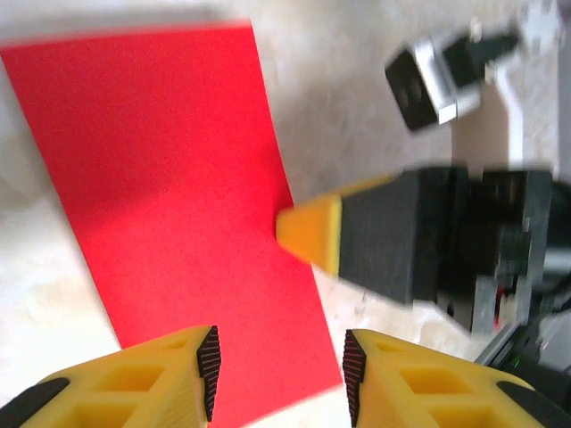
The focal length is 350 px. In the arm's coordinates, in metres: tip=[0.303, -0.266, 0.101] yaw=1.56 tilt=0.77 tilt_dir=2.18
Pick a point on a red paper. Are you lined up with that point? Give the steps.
Red paper: pixel (152, 124)
Where the gripper would land if lowered straight down: (171, 287)
Error right in the image ~ -0.010 m
Error up in the image ~ 0.070 m
Image right, in the arm's axes = (cos(yaw), sin(yaw)) = (cos(1.56), sin(1.56)) = (0.011, 1.000)
Image up, in the arm's axes = (-sin(yaw), cos(yaw)) = (-1.000, 0.011)
Move = error right * image right + error up * image up = -0.010 * (0.011, 1.000) + 0.070 * (-1.000, 0.011) = (-0.070, -0.009) m
Target = tip + move = (0.303, -0.266) + (-0.070, -0.009) = (0.233, -0.275) m
Distance to move = sqrt((-0.070)**2 + (-0.009)**2) = 0.071 m
Lined up (within 0.02 m)? 0.071 >= 0.02, so no
